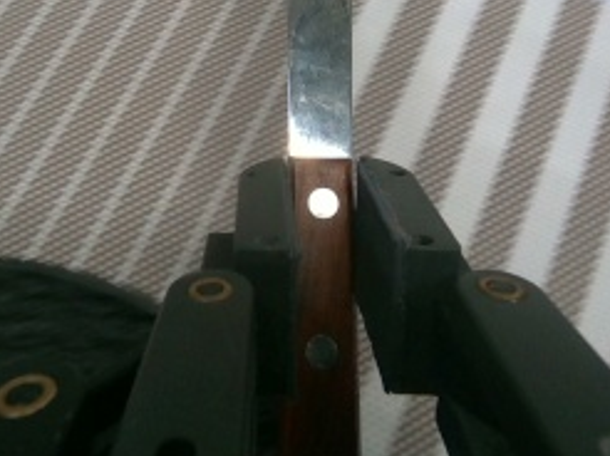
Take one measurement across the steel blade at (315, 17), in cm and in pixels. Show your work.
Real span ≈ 1.1 cm
Edges: (288, 17), (350, 17)
Span in pixels = 350 - 288 = 62 px
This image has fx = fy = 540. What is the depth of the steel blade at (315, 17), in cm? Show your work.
Distance = focal length × real span / span in pixels = 540 × 1.1 / 62 = 9.6 cm
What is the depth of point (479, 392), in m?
0.063
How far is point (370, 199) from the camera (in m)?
0.086
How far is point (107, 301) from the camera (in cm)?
11.9
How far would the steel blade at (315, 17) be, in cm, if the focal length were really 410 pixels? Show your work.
Distance = focal length × real span / span in pixels = 410 × 1.1 / 62 = 7.3 cm
